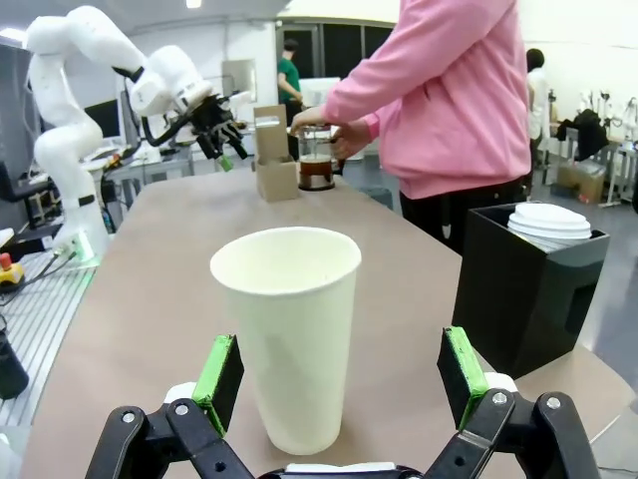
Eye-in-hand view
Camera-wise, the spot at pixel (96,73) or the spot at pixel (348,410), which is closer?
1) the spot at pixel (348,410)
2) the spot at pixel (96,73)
1)
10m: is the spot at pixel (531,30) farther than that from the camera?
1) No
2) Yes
1)
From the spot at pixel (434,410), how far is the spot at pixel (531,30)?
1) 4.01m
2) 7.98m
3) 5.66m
2)
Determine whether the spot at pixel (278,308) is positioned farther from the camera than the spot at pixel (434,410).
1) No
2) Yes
1)
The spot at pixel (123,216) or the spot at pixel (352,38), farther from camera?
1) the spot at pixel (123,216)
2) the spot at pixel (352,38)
2)
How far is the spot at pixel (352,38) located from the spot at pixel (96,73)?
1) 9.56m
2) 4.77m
2)
